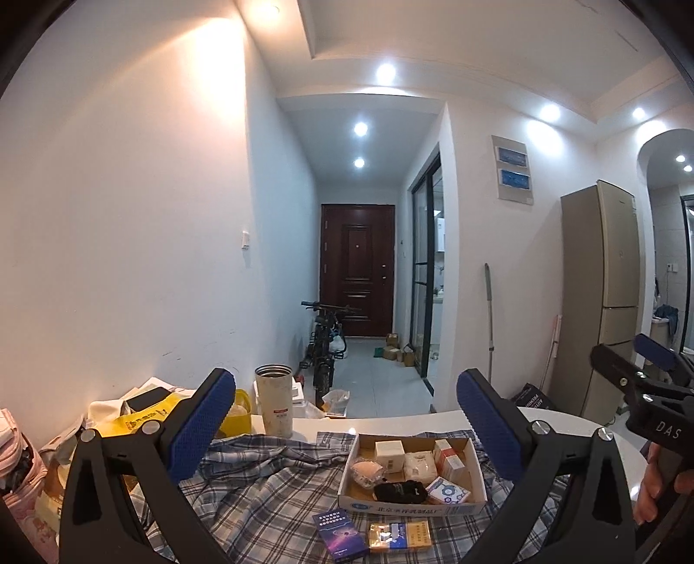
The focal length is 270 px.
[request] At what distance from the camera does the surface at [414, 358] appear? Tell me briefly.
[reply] Around 305 cm.
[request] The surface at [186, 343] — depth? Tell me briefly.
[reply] Roughly 84 cm.
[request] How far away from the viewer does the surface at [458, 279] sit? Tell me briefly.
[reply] The depth is 159 cm.
